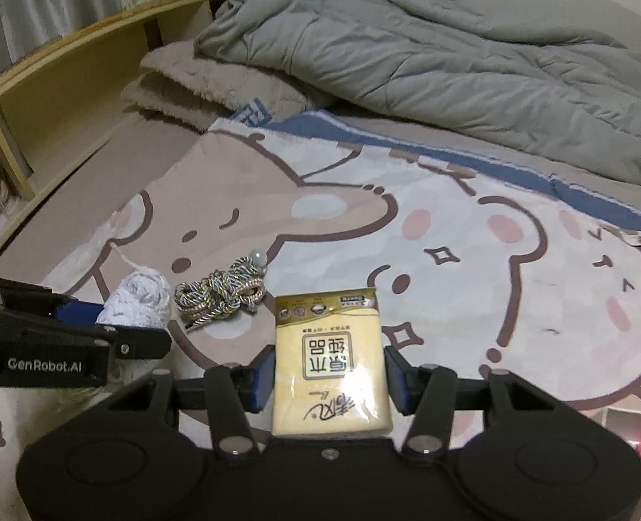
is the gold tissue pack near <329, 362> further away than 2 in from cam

yes

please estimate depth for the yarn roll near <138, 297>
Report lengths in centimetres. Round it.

approx. 17 cm

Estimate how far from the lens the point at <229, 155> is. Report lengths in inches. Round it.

approx. 18 in

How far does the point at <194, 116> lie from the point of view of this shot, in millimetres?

approx. 602 mm

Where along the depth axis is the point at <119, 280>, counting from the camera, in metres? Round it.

approx. 0.34 m

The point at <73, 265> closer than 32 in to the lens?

yes

